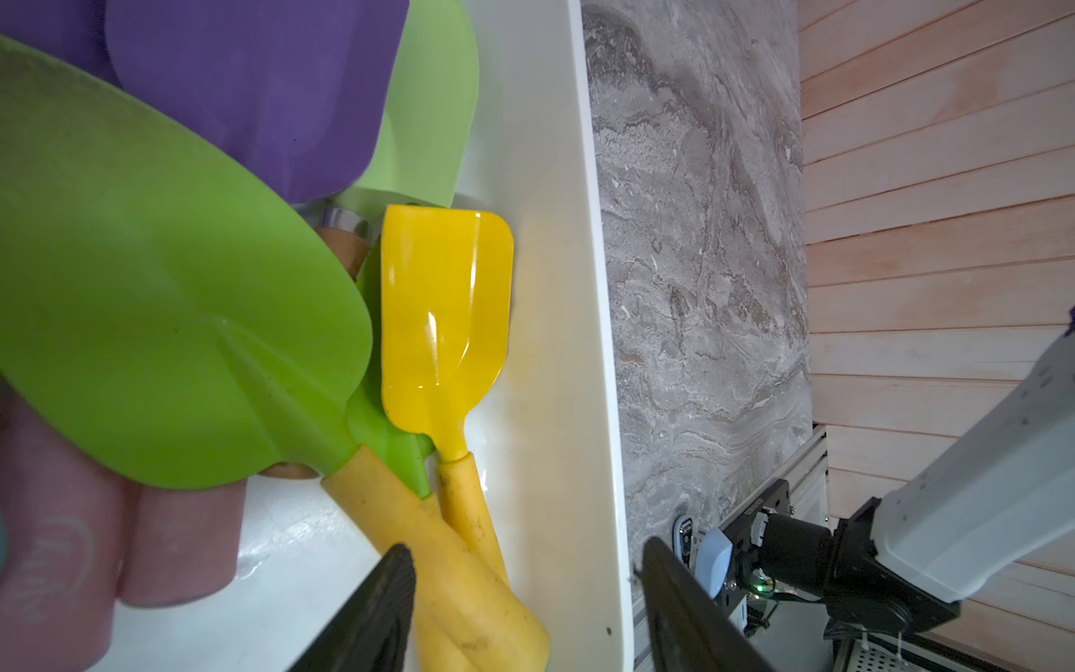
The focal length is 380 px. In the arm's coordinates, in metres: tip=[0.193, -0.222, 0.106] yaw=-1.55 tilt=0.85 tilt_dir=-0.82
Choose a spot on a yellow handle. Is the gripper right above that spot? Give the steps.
Yellow handle: pixel (472, 605)
Going straight down, the gripper lands at: (412, 487)
Offset right in the picture ≈ -0.005 m (measured in the arm's xy plane; from this camera angle, the point appears right of the landing spot)
Offset up in the picture ≈ -0.018 m
Picture right, in the arm's axes = (cos(yaw), sin(yaw)) = (cos(-1.55), sin(-1.55)) = (0.021, -1.000)
Picture up, in the arm's axes = (-sin(yaw), cos(yaw)) = (1.000, 0.021)
Move = offset right × picture right + offset up × picture up = -0.005 × (0.021, -1.000) + (-0.018) × (1.000, 0.021) = (-0.018, 0.005) m
New position = tip + move = (0.193, -0.222) + (-0.018, 0.005) = (0.175, -0.217) m
Length of the move = √((-0.018)² + 0.005²) = 0.019 m
Lined up (within 0.02 m)? 0.019 < 0.02, so yes
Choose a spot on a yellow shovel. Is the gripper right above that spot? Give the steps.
Yellow shovel: pixel (445, 250)
Going straight down, the gripper lands at: (412, 487)
Offset right in the picture ≈ 0.007 m
Offset up in the picture ≈ 0.088 m
Picture right, in the arm's axes = (cos(yaw), sin(yaw)) = (cos(-1.55), sin(-1.55)) = (0.021, -1.000)
Picture up, in the arm's axes = (-sin(yaw), cos(yaw)) = (1.000, 0.021)
Move = offset right × picture right + offset up × picture up = 0.007 × (0.021, -1.000) + 0.088 × (1.000, 0.021) = (0.088, -0.005) m
New position = tip + move = (0.193, -0.222) + (0.088, -0.005) = (0.281, -0.227) m
Length of the move = √(0.088² + (-0.005)²) = 0.088 m
Lined up (within 0.02 m)? 0.088 ≥ 0.02, so no
